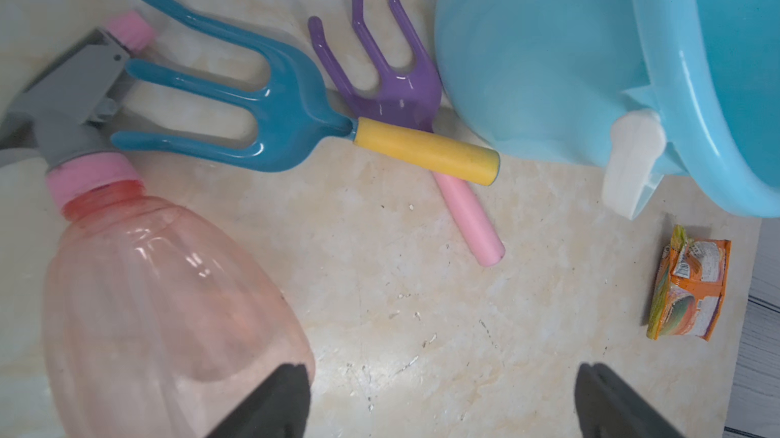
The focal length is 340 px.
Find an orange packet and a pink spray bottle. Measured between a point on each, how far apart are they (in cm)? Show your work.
Orange packet: at (690, 283), depth ~ 40.6 cm
Pink spray bottle: at (172, 330), depth ~ 13.1 cm
Gap in the image plane ~ 41.4 cm
Depth gap = 40.6 - 13.1 = 27.5 cm
Total distance = sqrt(gap in the image plane**2 + depth gap**2) = sqrt(41.4**2 + 27.5**2) = 49.7 cm
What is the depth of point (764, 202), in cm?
13.3
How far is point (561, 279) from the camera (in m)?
0.345
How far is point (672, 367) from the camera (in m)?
0.470
